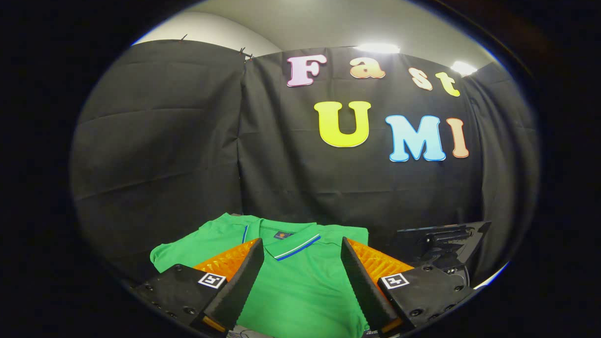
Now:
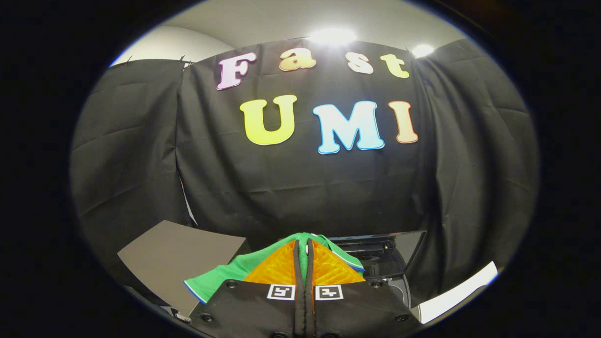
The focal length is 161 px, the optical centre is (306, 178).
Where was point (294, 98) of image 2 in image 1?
[368, 105]
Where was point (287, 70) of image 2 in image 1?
[358, 77]
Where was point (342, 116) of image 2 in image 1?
[412, 128]
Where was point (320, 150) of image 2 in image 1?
[391, 157]
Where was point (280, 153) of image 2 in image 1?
[352, 157]
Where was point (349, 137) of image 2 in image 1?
[417, 148]
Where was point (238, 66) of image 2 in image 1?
[309, 66]
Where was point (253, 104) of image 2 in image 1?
[328, 105]
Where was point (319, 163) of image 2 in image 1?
[388, 169]
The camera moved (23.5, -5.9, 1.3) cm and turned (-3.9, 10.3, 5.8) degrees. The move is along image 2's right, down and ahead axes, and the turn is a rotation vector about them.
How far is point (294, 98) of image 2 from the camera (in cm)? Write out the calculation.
Match in image 1: (368, 105)
Lens distortion: too large to triangulate
Depth by eye ~ 82.5 cm
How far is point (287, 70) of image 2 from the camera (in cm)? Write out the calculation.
Match in image 1: (358, 77)
Lens distortion: too large to triangulate
Depth by eye ~ 78.9 cm
